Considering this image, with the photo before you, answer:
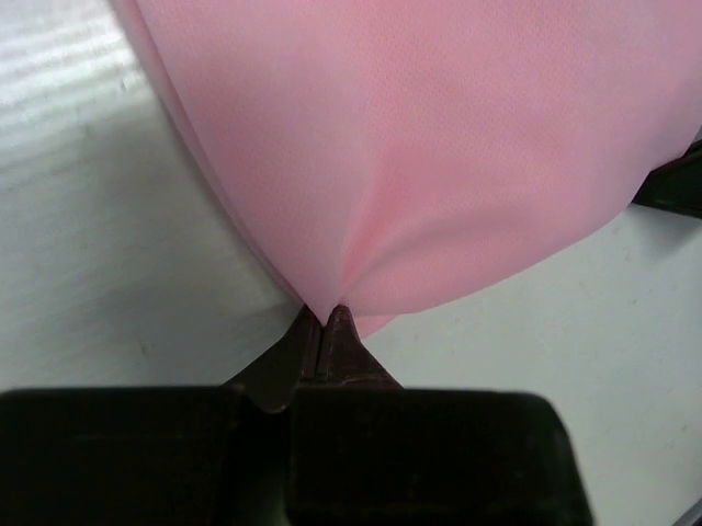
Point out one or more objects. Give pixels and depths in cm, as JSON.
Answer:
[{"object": "pink fabric", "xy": [438, 163], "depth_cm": 14.4}]

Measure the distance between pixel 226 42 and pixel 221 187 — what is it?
0.04 meters

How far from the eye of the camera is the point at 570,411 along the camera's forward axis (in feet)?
0.78

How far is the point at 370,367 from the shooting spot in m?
0.09

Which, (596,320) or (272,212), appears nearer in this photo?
(272,212)

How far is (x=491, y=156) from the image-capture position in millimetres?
151

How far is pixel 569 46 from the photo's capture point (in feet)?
0.49

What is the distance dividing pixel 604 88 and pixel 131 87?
0.16 metres

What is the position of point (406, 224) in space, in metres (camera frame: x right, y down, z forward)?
(0.021, -0.014, 0.144)

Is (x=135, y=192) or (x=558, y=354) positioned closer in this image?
(x=135, y=192)

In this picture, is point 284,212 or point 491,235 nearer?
point 284,212

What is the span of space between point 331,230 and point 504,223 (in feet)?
0.23

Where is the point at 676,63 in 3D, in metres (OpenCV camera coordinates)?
(0.134, -0.082, 0.172)

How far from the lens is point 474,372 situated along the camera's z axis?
19.5 cm

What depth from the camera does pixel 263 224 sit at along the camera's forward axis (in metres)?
0.13

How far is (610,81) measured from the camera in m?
0.16

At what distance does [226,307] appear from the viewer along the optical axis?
13.7 centimetres

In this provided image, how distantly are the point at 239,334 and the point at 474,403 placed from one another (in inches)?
4.59
